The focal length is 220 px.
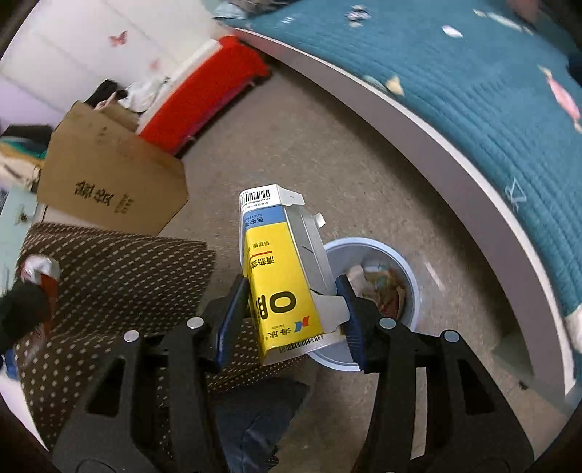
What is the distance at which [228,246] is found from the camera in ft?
2.889

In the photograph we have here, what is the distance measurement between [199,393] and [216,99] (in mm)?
1333

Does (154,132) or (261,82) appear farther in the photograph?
(261,82)

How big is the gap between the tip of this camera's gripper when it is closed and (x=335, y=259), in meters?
0.359

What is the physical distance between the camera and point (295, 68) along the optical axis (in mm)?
583

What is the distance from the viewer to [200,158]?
1.172m

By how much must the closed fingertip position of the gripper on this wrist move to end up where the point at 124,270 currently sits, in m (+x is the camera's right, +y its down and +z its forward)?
(-0.226, 0.024, 0.104)

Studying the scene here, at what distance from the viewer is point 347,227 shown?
675mm

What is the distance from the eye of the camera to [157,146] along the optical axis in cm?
109.2

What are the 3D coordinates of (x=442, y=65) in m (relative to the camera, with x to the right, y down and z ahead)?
(0.228, -0.243, 0.216)

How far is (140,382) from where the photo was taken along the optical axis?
0.042 meters

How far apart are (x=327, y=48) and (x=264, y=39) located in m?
0.399

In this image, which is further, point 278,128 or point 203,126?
point 203,126

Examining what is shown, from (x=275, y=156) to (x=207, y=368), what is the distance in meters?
0.898

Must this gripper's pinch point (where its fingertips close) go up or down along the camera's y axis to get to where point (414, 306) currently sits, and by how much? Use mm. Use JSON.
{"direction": "down", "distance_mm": 101}

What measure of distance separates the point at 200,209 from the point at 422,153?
0.989 m

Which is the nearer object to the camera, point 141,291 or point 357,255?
point 141,291

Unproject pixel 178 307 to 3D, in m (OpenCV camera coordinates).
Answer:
(-0.184, 0.133, 0.308)

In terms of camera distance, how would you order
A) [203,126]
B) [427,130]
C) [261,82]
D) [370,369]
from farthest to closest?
[203,126] → [261,82] → [427,130] → [370,369]

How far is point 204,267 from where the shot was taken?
13.65 inches

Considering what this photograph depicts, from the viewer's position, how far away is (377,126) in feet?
1.280

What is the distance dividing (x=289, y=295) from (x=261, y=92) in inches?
50.16

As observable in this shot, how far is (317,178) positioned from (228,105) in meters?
0.874

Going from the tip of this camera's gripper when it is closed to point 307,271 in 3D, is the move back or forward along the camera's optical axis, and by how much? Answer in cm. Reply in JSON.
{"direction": "back", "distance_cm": 2.9}

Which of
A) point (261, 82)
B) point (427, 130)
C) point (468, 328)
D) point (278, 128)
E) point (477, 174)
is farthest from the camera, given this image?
point (261, 82)

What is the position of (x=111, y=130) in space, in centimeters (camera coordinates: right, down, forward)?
(-89.5, -46.4, 75.2)

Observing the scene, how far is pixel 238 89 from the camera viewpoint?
1.078 m
